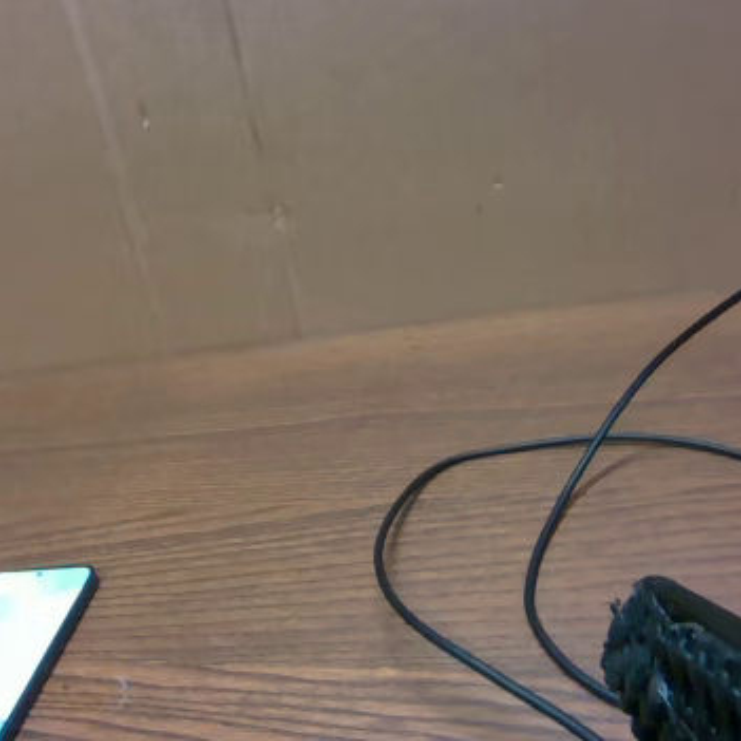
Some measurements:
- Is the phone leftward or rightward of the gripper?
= left
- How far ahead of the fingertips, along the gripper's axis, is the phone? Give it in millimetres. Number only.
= 213
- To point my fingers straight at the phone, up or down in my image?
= down
